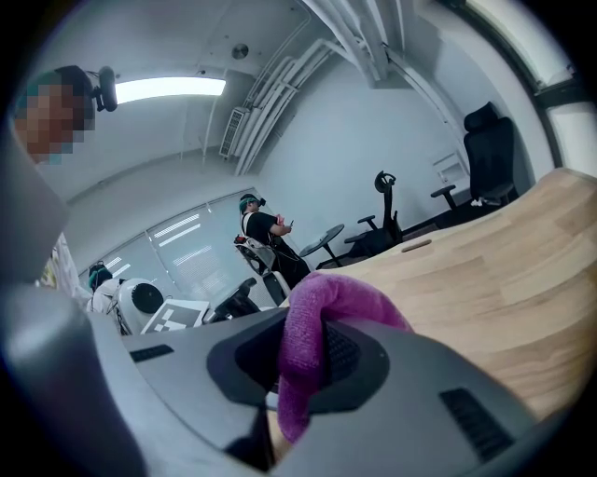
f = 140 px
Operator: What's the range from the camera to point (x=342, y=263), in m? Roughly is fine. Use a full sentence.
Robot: The estimated depth of point (x=342, y=263) from the camera is 2.3 meters.
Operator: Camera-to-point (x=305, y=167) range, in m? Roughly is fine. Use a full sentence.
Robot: The range from the camera to point (x=305, y=167) is 2.2 meters.
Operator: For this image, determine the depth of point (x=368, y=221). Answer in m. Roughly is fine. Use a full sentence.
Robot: In camera coordinates, point (x=368, y=221) has a depth of 1.7 meters.
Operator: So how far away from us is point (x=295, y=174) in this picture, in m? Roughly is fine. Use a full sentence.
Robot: The camera is separated from point (x=295, y=174) by 2.4 meters.
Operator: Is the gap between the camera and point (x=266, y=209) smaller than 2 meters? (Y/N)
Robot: N
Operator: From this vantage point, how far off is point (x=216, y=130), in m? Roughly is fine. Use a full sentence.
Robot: Point (x=216, y=130) is at a depth of 1.9 meters.
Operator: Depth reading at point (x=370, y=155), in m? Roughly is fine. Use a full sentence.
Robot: Measured from the camera, point (x=370, y=155) is 1.6 meters away.
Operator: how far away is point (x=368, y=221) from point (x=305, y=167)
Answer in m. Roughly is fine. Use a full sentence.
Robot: From point (x=305, y=167) to point (x=368, y=221) it is 1.4 meters.
